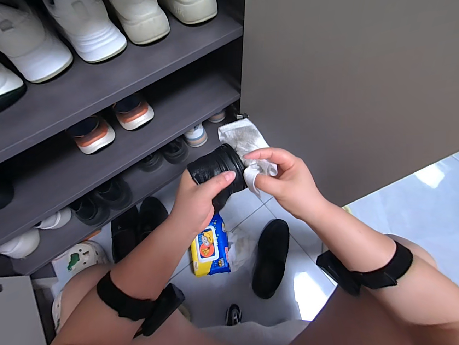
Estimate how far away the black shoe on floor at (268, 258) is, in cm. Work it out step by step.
Endpoints: (277, 218), (264, 299)
Real span ≈ 28.3 cm
Span in the image = √((277 - 264)² + (299 - 218)²) = 82 px
Focal length ≈ 200 px
Depth = focal length · real span / span in the image = 200 · 28.3 / 82 = 69.0 cm
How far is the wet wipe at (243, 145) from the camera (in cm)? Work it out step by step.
Endpoints: (218, 127), (261, 197)
Real span ≈ 12.3 cm
Span in the image = √((261 - 218)² + (197 - 127)²) = 82 px
Depth = focal length · real span / span in the image = 200 · 12.3 / 82 = 30.0 cm
